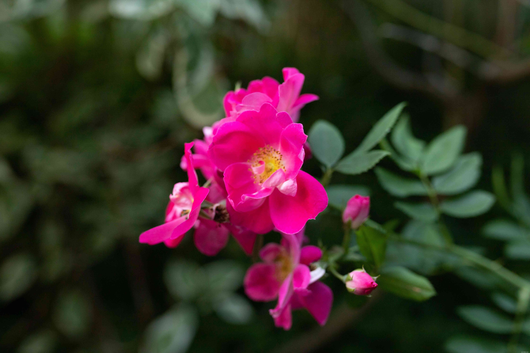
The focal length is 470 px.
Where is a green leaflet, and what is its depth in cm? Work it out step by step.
Location: (468, 204)
Endpoints: (441, 210), (494, 199)
Span in pixels = √((494 − 441)² + (210 − 199)²) = 54 px
Actual span ≈ 2.9 cm
Distance = focal length × actual span ÷ span in pixels = 470 × 2.9 ÷ 54 = 25.2 cm
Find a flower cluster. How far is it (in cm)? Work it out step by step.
Location: (256, 195)
Endpoints: (239, 89), (279, 326)
Span in pixels = √((279 − 239)² + (326 − 89)²) = 240 px
Actual span ≈ 9.7 cm
Distance = focal length × actual span ÷ span in pixels = 470 × 9.7 ÷ 240 = 19.0 cm
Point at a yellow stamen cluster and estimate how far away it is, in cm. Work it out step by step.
Location: (268, 161)
Endpoints: (254, 182), (275, 148)
Span in pixels = √((275 − 254)² + (182 − 148)²) = 40 px
Actual span ≈ 1.7 cm
Distance = focal length × actual span ÷ span in pixels = 470 × 1.7 ÷ 40 = 20.0 cm
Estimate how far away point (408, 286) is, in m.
0.191
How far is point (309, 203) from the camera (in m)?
0.178
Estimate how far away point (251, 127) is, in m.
0.187
